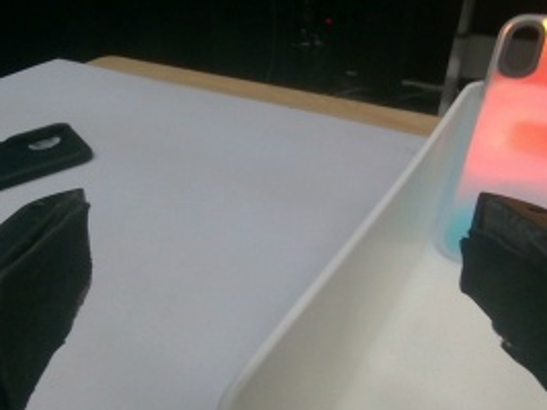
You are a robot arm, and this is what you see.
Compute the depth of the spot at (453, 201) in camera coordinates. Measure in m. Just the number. 0.288
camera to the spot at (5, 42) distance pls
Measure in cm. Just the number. 116.7
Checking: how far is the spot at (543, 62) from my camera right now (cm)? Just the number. 26.1
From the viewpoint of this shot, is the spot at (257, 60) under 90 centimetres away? Nope.
